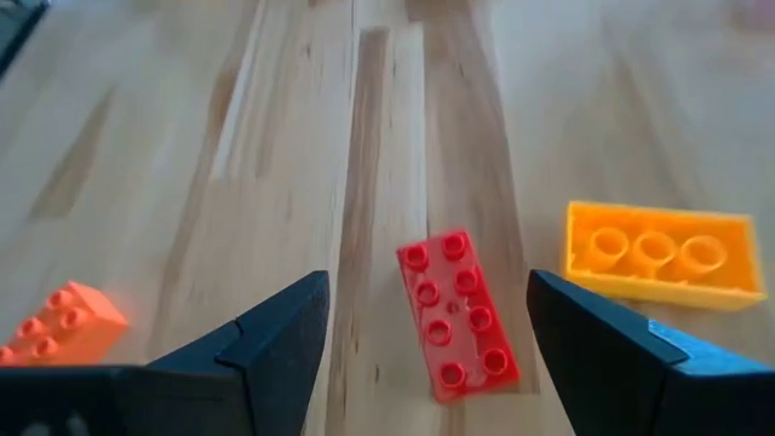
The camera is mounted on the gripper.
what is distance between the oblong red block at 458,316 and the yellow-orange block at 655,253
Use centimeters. 8.0
